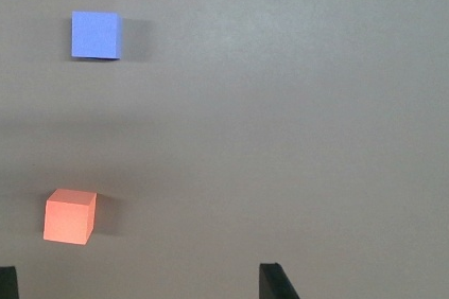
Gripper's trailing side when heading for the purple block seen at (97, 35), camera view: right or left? right
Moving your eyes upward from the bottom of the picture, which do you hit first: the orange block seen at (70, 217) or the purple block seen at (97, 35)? the orange block
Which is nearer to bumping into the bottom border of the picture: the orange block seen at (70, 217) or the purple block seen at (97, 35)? the orange block
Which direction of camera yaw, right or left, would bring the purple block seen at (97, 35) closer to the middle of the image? left
